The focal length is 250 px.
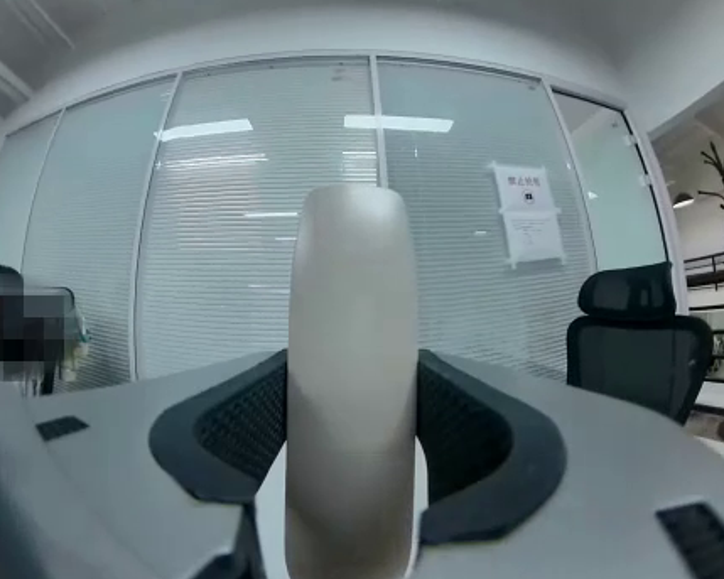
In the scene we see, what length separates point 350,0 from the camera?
3.113 ft

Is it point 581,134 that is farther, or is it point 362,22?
point 581,134

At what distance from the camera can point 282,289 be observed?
938 mm

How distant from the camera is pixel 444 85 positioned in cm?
98.3

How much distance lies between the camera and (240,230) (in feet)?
3.061

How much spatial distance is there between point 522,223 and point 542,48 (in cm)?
139.1

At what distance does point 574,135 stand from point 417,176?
3.626 ft

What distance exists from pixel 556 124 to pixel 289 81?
4.786 feet

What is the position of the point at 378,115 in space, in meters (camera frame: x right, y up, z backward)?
(0.078, 0.756, -0.956)

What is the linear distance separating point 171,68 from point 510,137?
1.902m

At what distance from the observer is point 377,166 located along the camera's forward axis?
955 millimetres

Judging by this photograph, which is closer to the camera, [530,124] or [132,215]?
[132,215]

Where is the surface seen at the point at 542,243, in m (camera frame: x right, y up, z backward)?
(0.800, 0.170, -0.990)

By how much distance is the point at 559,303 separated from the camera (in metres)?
0.998

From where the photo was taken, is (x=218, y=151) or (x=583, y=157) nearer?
(x=218, y=151)

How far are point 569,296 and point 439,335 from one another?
662 millimetres

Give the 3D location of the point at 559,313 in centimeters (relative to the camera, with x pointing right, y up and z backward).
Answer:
(87.0, -14.0, -99.7)

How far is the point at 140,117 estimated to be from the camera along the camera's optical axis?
2.935ft

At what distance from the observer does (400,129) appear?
3.156 ft

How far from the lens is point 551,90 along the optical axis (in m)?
1.016

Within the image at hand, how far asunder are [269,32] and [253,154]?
32.93 inches
